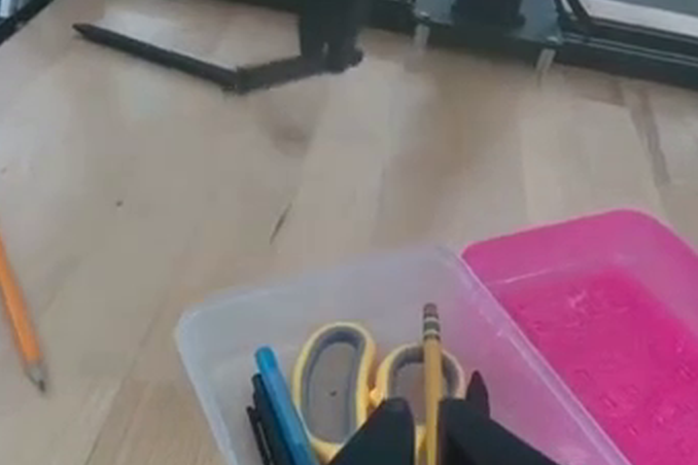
Prompt: Which way in the image should the scissors at <342, 381> be dragged so it ends up nearer the pencil at <9, 289>, right or left?
A: left B: right
Response: A

Prompt: Rotate the picture 90 degrees anticlockwise: which edge, top or bottom, is the pencil at <9, 289> now closer to?
A: top B: bottom
Response: B

